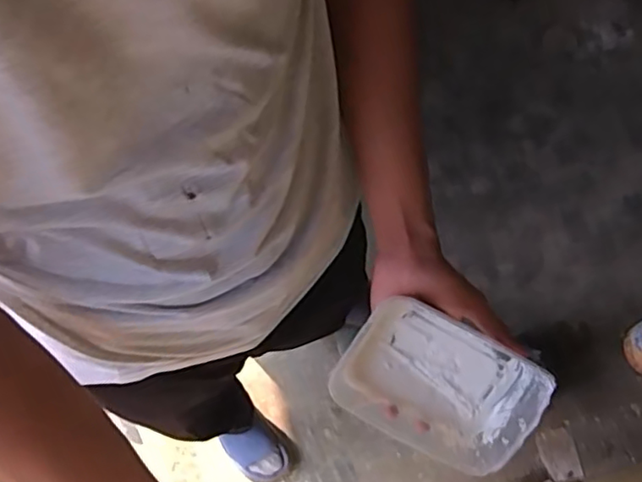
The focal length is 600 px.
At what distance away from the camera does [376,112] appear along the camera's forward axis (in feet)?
1.588

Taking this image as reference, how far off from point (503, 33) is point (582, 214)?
511 millimetres

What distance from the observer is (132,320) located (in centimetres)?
44.0

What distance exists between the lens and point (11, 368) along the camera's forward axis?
393 mm

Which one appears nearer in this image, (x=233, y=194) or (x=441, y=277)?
(x=233, y=194)

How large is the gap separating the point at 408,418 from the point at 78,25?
39.0 centimetres

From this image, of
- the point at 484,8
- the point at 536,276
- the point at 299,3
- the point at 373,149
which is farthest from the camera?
the point at 484,8

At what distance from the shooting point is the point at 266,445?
1299mm

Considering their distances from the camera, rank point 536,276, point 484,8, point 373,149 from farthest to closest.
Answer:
point 484,8 > point 536,276 > point 373,149

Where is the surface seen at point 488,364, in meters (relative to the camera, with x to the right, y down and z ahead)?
(0.153, 0.113, 0.523)

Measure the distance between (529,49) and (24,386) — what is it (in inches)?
61.39

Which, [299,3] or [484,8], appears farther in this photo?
[484,8]

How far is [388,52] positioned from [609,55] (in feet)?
4.684

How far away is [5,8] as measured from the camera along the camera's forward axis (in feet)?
0.760

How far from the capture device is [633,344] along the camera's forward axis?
4.386 ft

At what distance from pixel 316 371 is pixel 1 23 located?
49.02 inches

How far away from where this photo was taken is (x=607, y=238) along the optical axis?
153.8 centimetres

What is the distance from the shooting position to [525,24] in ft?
5.443

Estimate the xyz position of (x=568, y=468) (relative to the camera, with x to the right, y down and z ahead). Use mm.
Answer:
(587, 537, 1312)

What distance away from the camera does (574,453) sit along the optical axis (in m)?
1.324

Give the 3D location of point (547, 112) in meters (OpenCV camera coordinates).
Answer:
(0.593, -0.321, 1.598)

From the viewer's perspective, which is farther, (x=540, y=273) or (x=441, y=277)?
(x=540, y=273)

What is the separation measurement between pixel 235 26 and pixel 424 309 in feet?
0.927
